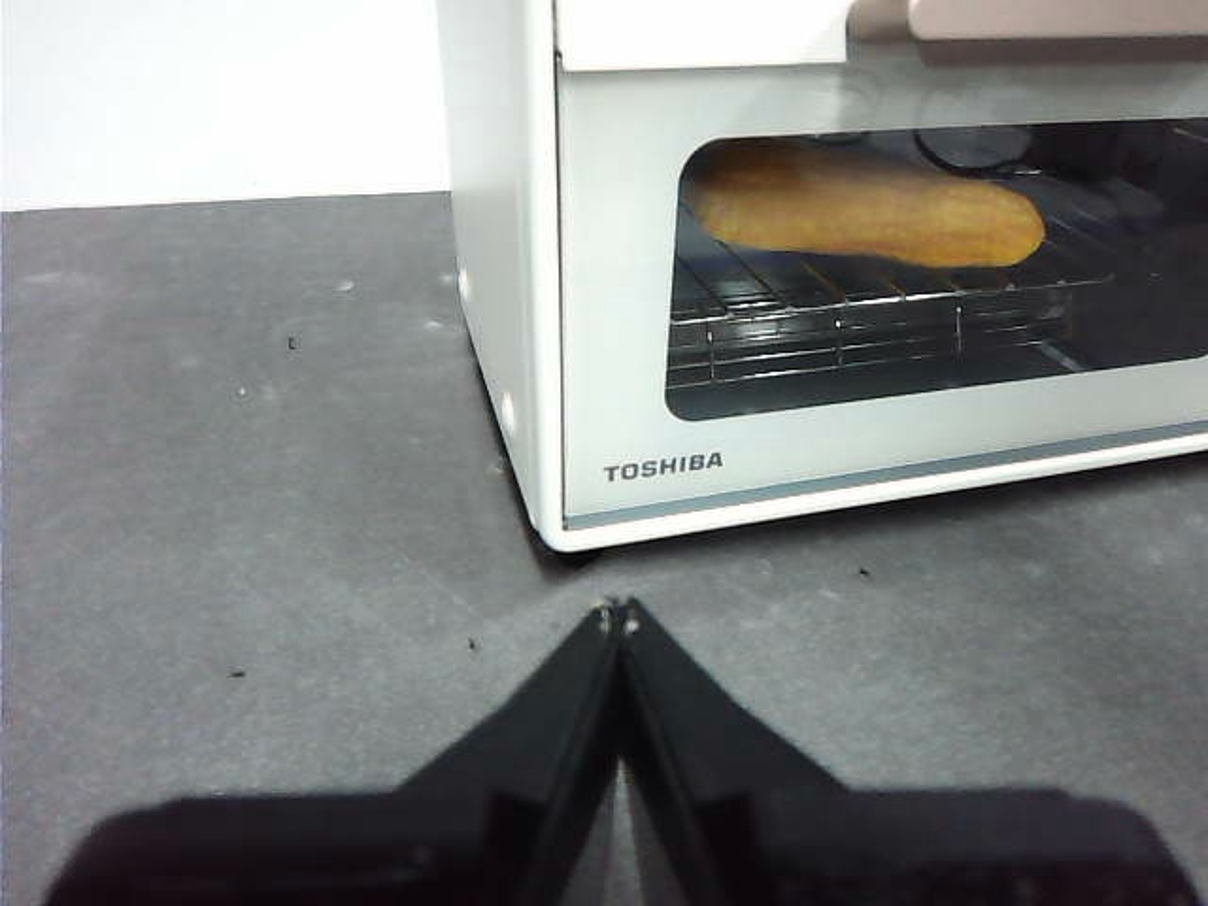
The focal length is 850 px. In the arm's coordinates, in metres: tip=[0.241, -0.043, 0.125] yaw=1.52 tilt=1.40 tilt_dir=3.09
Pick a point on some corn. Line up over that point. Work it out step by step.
Corn: at (871, 206)
Going straight down, the gripper lands: below the image
Error right in the image ≈ 0.074 m
Error up in the image ≈ 0.168 m
Image right, in the arm's axes = (cos(yaw), sin(yaw)) = (cos(1.52), sin(1.52)) = (0.051, 0.999)
Image up, in the arm's axes = (-sin(yaw), cos(yaw)) = (-0.999, 0.051)
Move = error right * image right + error up * image up = 0.074 * (0.051, 0.999) + 0.168 * (-0.999, 0.051) = (-0.164, 0.082) m
Target = tip + move = (0.241, -0.043) + (-0.164, 0.082) = (0.077, 0.039) m
Distance to move = sqrt((-0.164)^2 + 0.082^2) = 0.183 m
Already lined up (within 0.02 m)? 0.183 >= 0.02, so no
